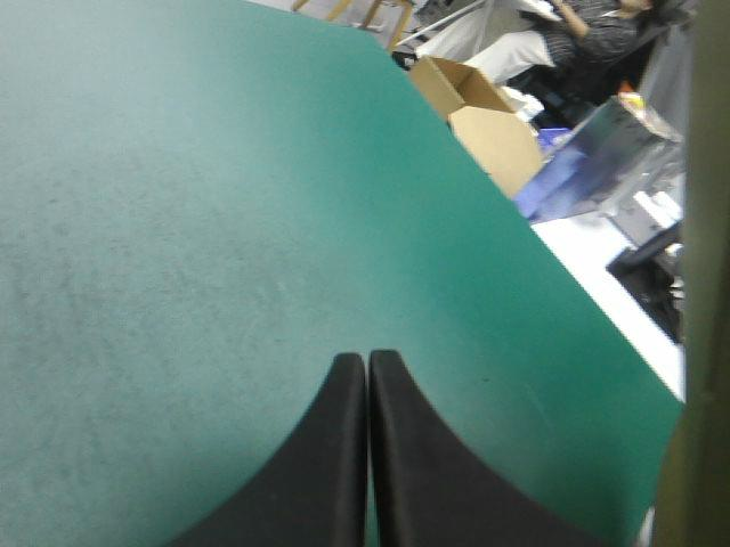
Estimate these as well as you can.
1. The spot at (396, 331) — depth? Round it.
I'd estimate 17 in.
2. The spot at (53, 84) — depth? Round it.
I'd estimate 16 in.
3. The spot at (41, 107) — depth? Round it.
I'd estimate 16 in.
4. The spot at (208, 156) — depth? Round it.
I'd estimate 18 in.
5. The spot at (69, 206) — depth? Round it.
I'd estimate 14 in.
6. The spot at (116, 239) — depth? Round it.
I'd estimate 14 in.
